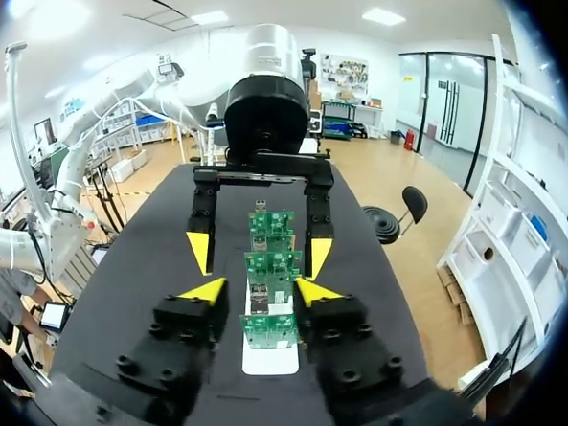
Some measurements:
What's the range from the camera to the surface at (426, 121)?
3.174 m
How far is it from the stand at (270, 358) over to the surface at (277, 149)?
0.275 m
What margin of depth does the surface at (148, 228) have over the surface at (277, 149)?
0.273 m
Which is nearer to the camera, would you say: the surface at (186, 145) or the stand at (270, 358)?
the stand at (270, 358)
How far does the surface at (148, 286) lie from the point of view of this shot?
0.316 m
Does the surface at (128, 195) or the surface at (261, 96) sit farther from the camera?
the surface at (128, 195)
The surface at (148, 228) and the surface at (186, 145): distance?
3.409 m
